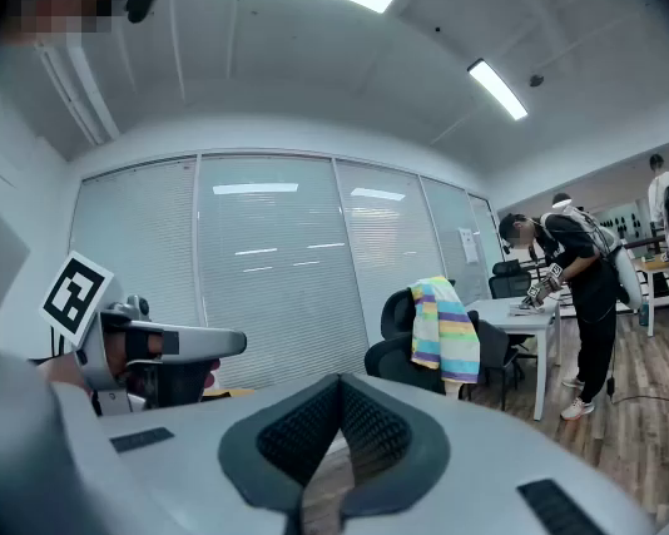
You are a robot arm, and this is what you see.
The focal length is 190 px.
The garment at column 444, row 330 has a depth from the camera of 462 mm.
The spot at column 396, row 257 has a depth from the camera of 1574 mm.
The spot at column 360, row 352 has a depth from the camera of 1277 mm.
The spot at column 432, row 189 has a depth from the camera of 1995 mm.
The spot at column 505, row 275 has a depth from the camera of 1646 mm.
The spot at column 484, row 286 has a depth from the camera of 2084 mm.
